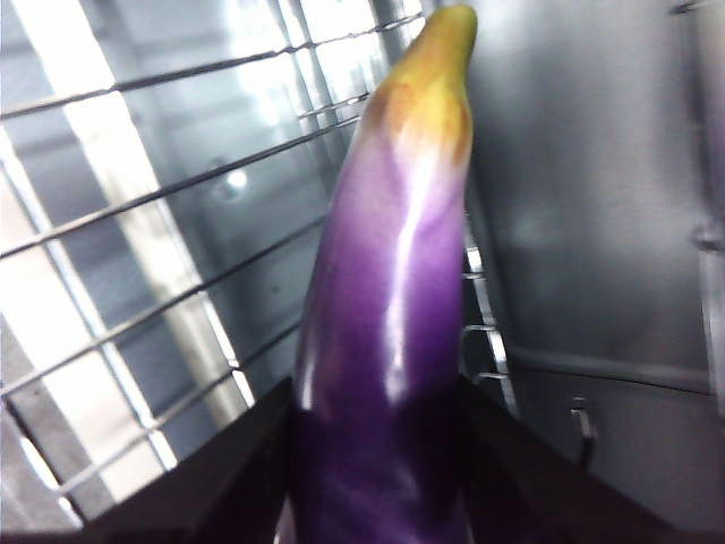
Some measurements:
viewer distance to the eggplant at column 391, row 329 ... 0.091 m
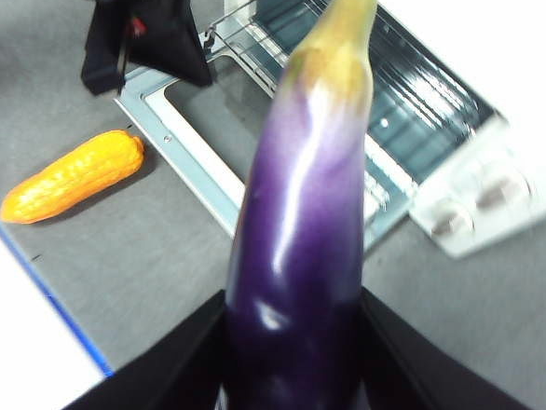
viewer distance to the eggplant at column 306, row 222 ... 0.088 m
